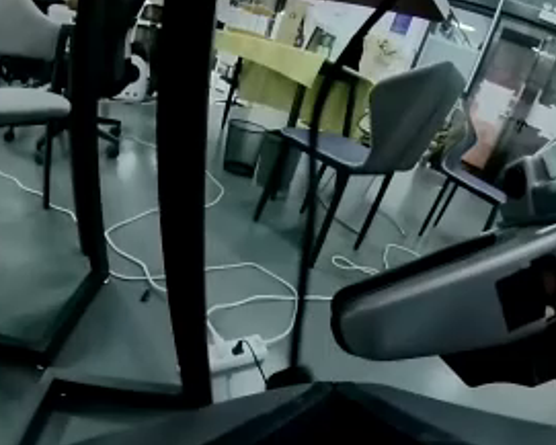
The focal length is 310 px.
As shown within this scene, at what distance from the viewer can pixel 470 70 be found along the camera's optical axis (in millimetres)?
3405

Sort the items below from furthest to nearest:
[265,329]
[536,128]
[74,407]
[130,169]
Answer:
[536,128] → [130,169] → [265,329] → [74,407]

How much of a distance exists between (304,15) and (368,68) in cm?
311.9

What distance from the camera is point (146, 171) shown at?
1.456 m

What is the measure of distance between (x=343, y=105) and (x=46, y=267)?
163.1cm

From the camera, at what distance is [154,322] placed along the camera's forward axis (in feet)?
2.388

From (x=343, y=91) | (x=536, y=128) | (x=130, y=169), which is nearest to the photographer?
(x=130, y=169)

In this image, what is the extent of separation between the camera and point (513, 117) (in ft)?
10.405

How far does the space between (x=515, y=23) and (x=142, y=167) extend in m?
4.474

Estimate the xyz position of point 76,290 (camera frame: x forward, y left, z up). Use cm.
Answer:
(68.4, 47.7, -15.2)

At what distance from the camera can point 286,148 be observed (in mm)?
1130

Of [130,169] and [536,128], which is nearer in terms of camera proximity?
[130,169]

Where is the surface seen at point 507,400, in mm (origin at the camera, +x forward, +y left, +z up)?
(716, -699, -565)

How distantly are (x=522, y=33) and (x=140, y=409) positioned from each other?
16.014 ft

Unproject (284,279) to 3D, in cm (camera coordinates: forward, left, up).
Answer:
(100.8, -1.8, -18.8)

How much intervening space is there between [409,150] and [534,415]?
3.208ft

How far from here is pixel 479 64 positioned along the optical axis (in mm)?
3301

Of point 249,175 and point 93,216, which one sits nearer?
point 93,216

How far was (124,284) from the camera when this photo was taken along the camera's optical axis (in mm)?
810

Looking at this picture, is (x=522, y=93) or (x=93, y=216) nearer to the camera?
(x=93, y=216)

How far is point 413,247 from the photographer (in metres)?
1.485

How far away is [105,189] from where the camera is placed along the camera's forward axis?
121.1 centimetres

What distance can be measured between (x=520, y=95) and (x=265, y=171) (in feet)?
11.965
